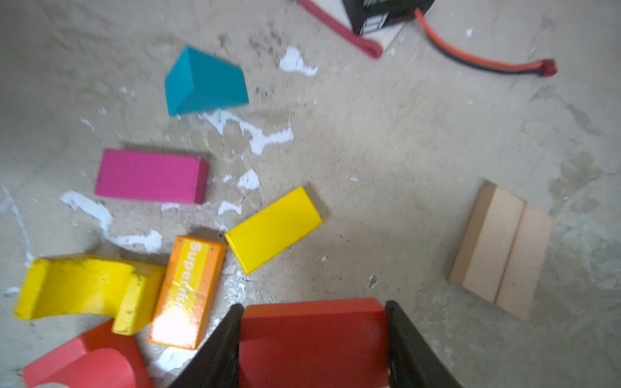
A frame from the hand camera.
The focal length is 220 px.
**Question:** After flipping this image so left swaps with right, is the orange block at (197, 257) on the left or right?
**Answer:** Right.

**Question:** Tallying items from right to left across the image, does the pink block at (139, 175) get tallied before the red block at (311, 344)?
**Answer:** No.

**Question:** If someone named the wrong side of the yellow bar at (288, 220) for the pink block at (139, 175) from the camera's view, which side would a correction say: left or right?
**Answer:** Left.

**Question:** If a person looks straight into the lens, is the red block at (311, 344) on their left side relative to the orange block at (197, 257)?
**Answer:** Yes.

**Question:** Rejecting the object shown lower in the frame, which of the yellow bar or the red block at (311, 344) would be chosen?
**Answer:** The yellow bar.

